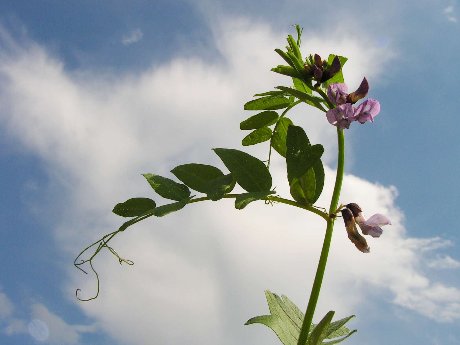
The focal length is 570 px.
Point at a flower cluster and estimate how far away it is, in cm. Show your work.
Location: (347, 107)
Edges: (330, 102), (379, 107)
Size in pixels = sqrt((379 - 330)^2 + (107 - 102)^2) = 49 px
Real size ≈ 1.4 cm
Distance = focal length * real size / size in pixels = 570 * 1.4 / 49 = 16.3 cm
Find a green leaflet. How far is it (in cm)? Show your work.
Location: (300, 153)
Edges: (298, 179), (301, 127)
Size in pixels = sqrt((301 - 298)^2 + (179 - 127)^2) = 52 px
Real size ≈ 1.5 cm
Distance = focal length * real size / size in pixels = 570 * 1.5 / 52 = 16.4 cm
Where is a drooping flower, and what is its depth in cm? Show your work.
Location: (354, 231)
Edges: (343, 208), (365, 253)
Size in pixels = sqrt((365 - 343)^2 + (253 - 208)^2) = 50 px
Real size ≈ 1.4 cm
Distance = focal length * real size / size in pixels = 570 * 1.4 / 50 = 16.0 cm
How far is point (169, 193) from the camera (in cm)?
17.3
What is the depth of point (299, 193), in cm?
16.5
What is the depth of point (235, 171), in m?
0.167
